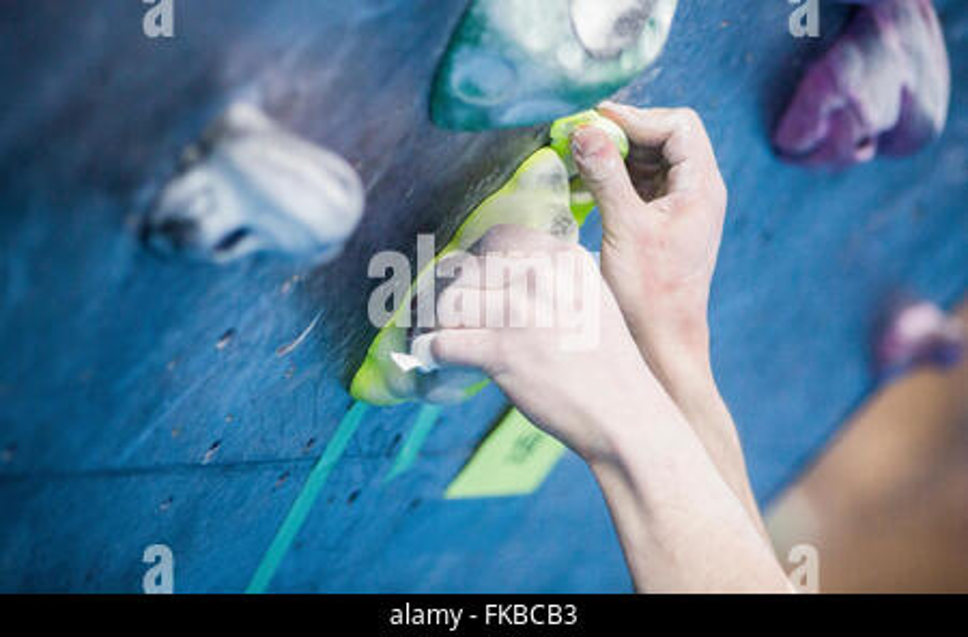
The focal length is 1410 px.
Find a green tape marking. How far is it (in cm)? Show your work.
Location: (306, 500)
Edge pixels: (252, 592), (362, 403)
Span in pixels = √((362 − 252)² + (592 − 403)²) = 219 px
True span ≈ 15.1 cm
Distance = focal length × true span ÷ span in pixels = 1410 × 15.1 ÷ 219 = 97.2 cm
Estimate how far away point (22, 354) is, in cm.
71.6
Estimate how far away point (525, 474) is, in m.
1.142
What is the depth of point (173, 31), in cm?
69.9
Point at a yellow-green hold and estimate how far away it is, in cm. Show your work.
Location: (506, 205)
Edge pixels: (375, 403), (599, 115)
Span in pixels = √((599 − 375)² + (403 − 115)²) = 365 px
True span ≈ 22.7 cm
Distance = focal length × true span ÷ span in pixels = 1410 × 22.7 ÷ 365 = 87.7 cm
